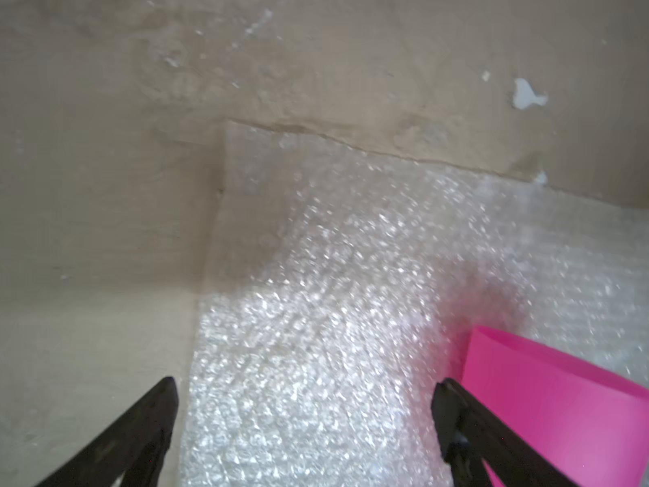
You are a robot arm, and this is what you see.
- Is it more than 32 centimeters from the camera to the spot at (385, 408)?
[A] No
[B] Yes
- A
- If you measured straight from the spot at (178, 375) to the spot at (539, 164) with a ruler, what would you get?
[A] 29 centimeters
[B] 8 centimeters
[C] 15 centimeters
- A
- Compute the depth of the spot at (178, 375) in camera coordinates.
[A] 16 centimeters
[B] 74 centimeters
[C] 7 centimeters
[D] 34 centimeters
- A
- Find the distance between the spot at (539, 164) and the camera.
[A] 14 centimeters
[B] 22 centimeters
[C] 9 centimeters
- B
